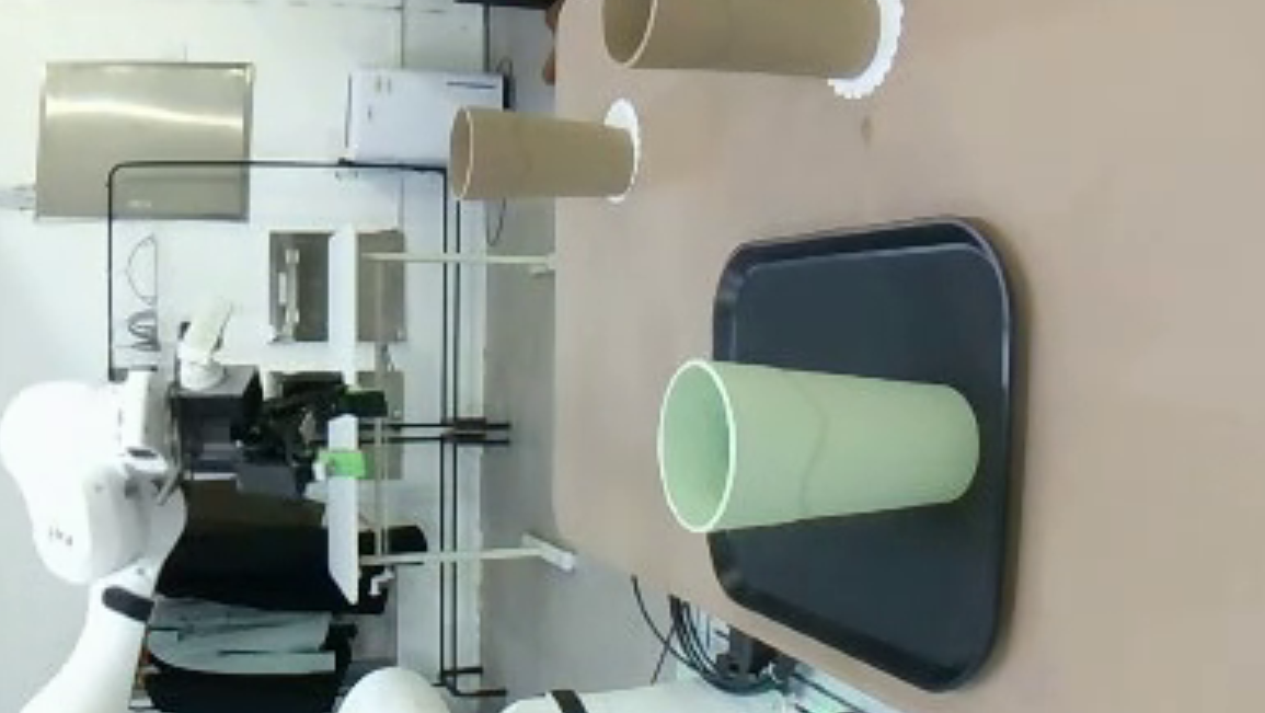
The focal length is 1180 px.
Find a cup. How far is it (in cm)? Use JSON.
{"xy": [760, 448], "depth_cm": 55.1}
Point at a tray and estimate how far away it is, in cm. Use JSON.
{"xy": [905, 300], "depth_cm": 66.0}
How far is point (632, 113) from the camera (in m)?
1.04
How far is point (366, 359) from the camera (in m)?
4.36
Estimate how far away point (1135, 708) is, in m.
0.50
